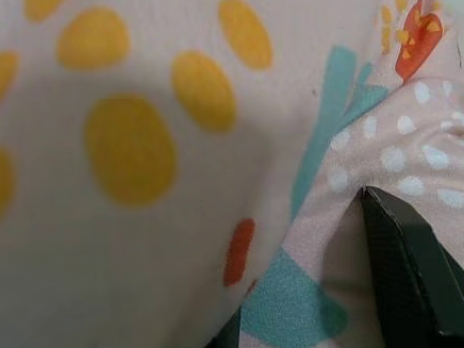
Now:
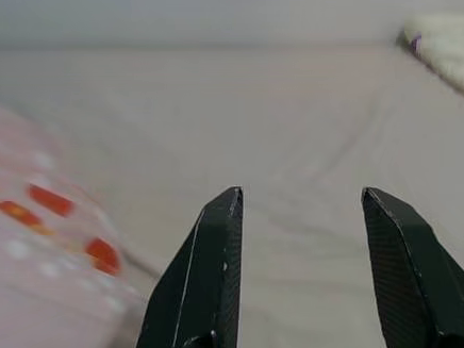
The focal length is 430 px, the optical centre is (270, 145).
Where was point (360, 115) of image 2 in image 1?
out of view
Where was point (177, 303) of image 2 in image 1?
on the gripper
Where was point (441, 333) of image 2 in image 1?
on the gripper
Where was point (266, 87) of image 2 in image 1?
out of view
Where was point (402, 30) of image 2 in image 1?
out of view
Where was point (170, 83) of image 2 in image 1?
out of view
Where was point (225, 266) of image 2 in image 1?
on the gripper
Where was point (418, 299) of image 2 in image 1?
on the gripper
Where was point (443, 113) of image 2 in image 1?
out of view
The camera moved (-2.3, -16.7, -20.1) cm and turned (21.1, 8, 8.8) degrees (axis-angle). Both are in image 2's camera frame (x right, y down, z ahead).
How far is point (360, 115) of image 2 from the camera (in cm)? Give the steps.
Match in image 1: out of view, so can't triangulate
Depth ≈ 82.7 cm
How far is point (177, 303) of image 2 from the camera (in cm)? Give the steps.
Match in image 1: it moves with the camera, so can't triangulate
Depth ≈ 7.2 cm
